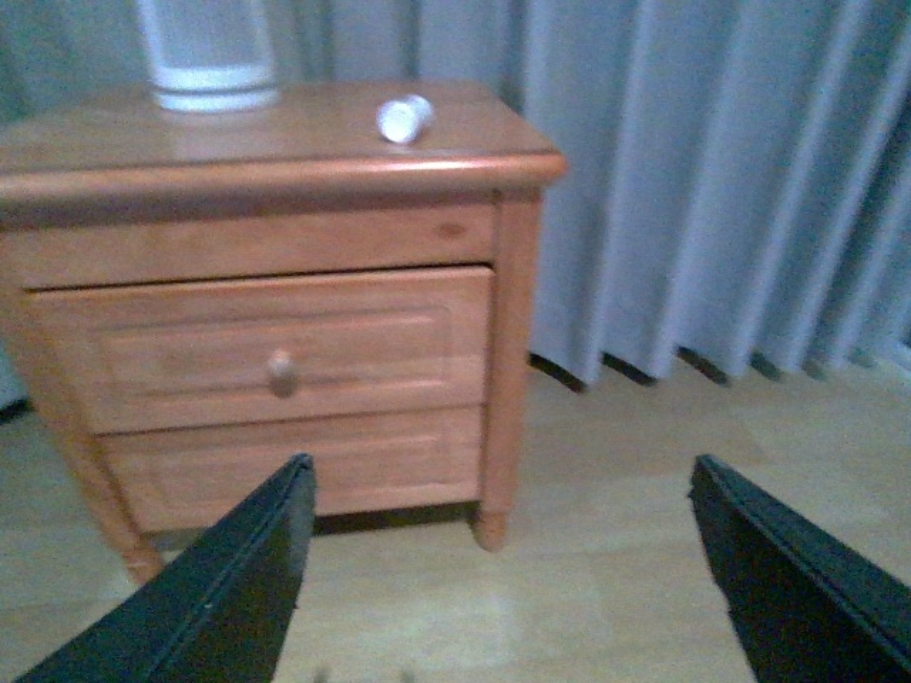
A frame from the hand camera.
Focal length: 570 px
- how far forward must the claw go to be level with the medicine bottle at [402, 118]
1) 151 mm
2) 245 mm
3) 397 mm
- 3
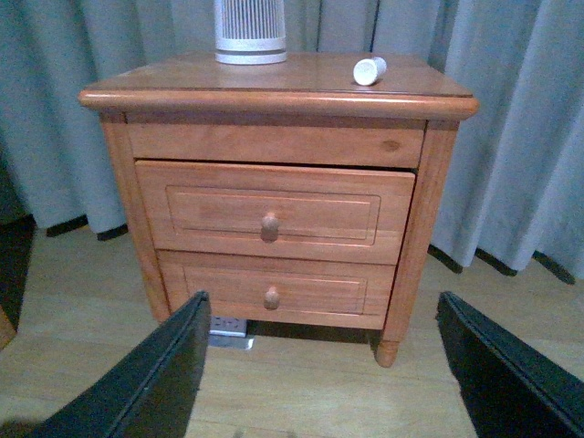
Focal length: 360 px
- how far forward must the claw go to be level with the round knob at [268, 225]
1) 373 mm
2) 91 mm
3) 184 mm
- 1
